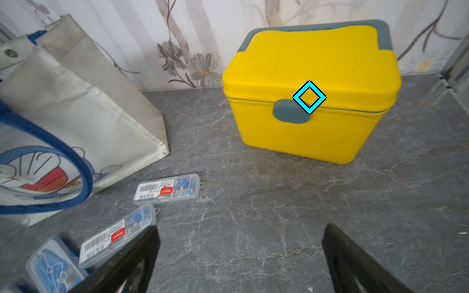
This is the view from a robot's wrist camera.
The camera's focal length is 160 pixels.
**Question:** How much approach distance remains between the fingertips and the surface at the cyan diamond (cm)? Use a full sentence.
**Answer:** In the pointing direction, the distance still to close between the jaws and the surface at the cyan diamond is 13.3 centimeters.

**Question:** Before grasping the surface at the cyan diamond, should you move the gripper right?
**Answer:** Yes

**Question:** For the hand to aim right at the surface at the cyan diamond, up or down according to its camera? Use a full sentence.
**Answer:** In this camera frame, the fingers aim at the surface at the cyan diamond once they move up.

